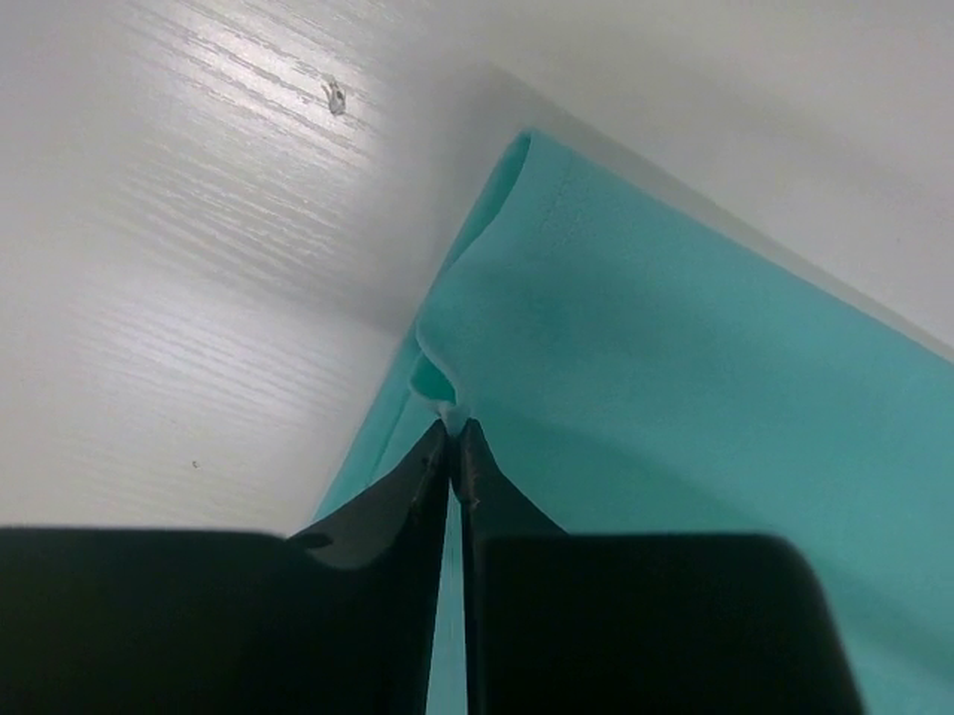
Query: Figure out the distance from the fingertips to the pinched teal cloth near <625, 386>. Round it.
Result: 6 cm
